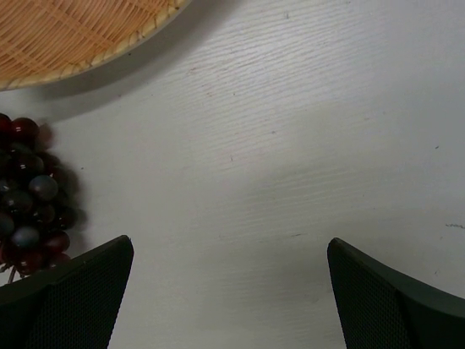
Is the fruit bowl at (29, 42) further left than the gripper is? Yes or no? yes
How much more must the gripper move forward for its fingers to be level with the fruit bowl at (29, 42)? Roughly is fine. 16 centimeters
